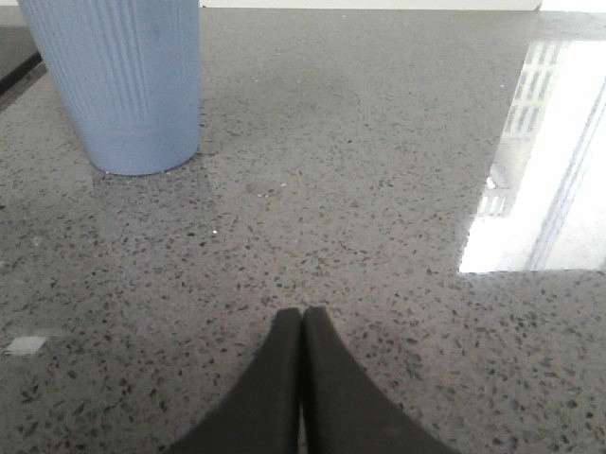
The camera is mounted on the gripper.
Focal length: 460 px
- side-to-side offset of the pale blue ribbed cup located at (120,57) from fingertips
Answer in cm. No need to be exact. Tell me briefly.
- 7 centimeters to the left, approximately.
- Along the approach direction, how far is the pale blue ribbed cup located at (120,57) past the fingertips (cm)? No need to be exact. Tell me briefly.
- 10 centimeters along the approach axis.
